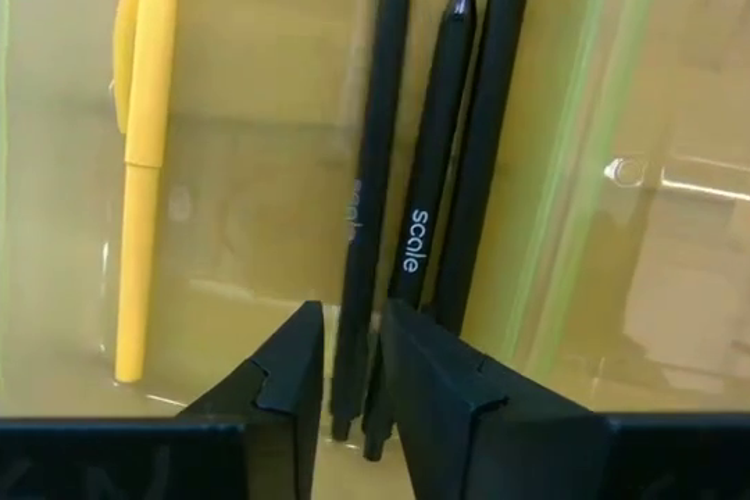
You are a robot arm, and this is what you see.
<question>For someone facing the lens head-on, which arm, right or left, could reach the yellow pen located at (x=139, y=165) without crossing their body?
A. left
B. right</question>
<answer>B</answer>
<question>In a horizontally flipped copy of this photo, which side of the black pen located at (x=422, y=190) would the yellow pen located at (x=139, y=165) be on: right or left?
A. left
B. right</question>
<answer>B</answer>
